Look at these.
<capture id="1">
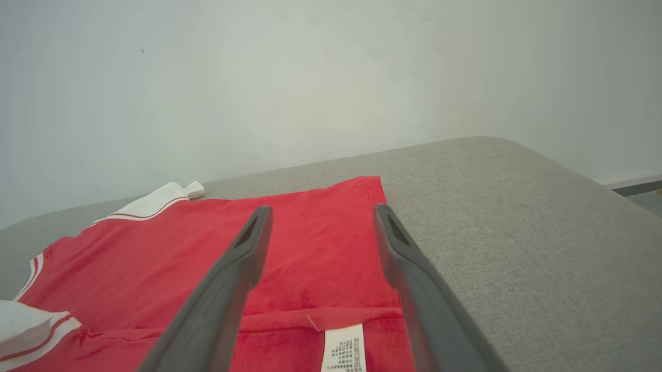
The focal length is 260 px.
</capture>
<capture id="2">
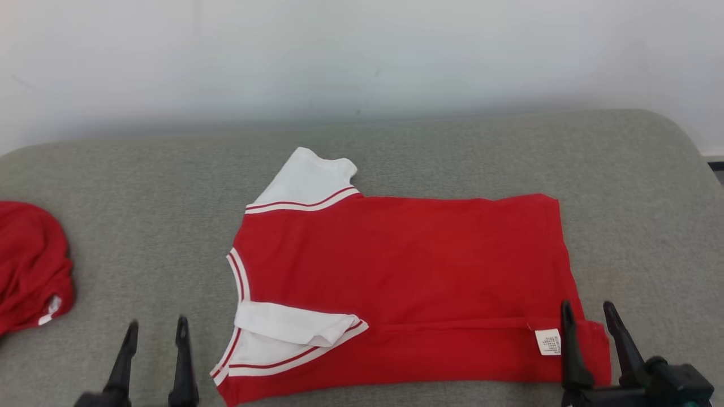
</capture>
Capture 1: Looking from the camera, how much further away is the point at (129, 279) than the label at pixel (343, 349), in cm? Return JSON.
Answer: {"value_cm": 9.8}
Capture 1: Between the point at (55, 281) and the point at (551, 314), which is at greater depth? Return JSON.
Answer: {"value": "point at (55, 281)"}
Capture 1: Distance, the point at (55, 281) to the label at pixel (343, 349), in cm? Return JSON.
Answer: {"value_cm": 32.7}
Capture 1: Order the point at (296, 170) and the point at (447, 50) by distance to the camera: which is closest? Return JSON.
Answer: {"value": "point at (296, 170)"}
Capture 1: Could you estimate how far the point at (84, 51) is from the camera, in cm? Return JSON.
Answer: {"value_cm": 50.0}
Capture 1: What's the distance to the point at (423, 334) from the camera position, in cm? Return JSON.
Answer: {"value_cm": 6.1}
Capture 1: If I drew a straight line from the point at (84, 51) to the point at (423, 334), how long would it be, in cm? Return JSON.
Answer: {"value_cm": 78.7}
